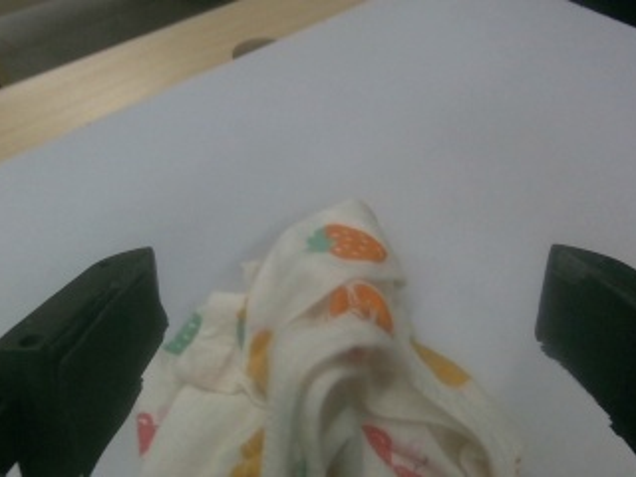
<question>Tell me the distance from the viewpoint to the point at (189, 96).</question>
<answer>274 mm.</answer>
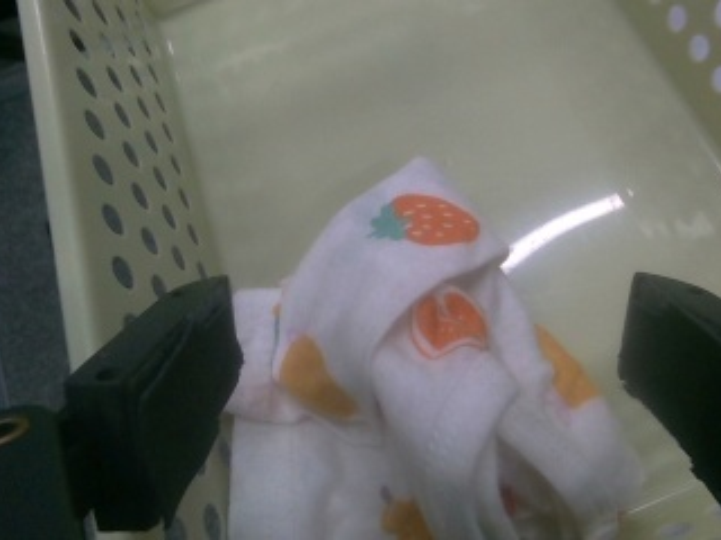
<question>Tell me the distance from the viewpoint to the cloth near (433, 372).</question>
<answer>110 mm.</answer>
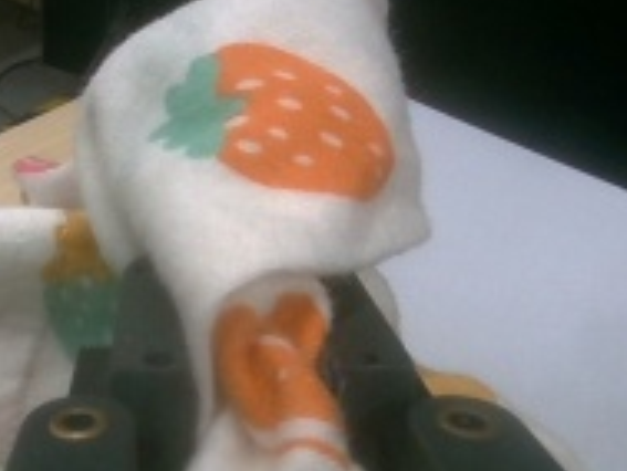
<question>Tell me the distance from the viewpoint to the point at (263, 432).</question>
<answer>74 mm.</answer>
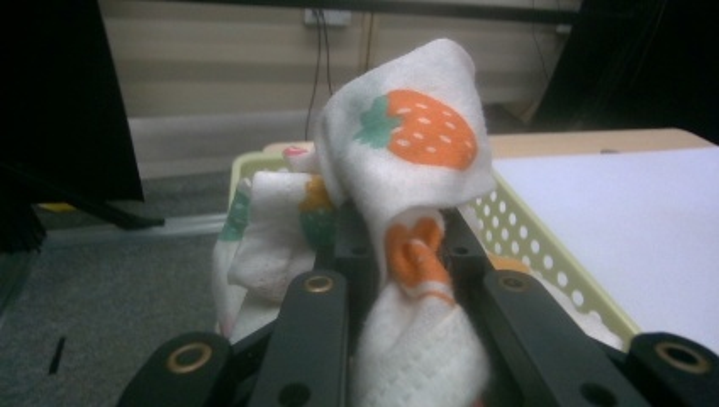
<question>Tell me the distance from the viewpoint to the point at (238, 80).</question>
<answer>1311 mm.</answer>
